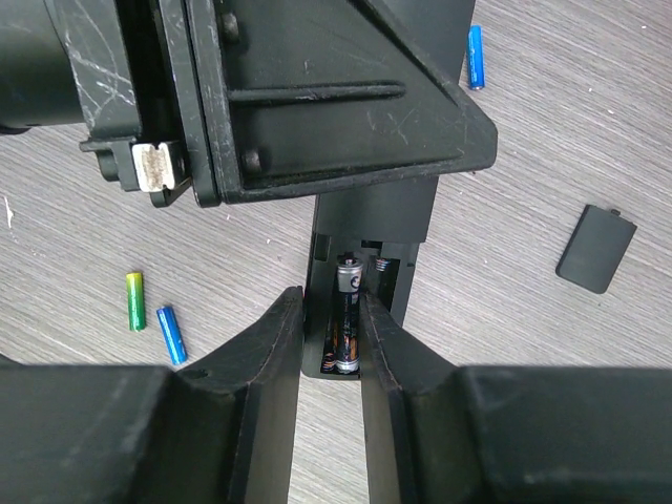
The physical width of the small black cover comes out to 4 cm.
